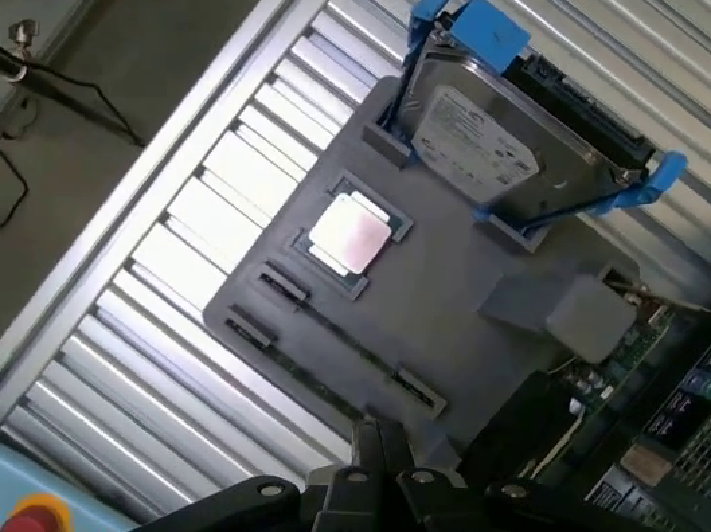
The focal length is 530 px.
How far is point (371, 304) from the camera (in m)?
0.350
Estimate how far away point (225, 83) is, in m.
0.362
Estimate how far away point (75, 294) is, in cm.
36.2
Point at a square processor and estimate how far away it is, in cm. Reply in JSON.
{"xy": [352, 231], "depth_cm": 33.6}
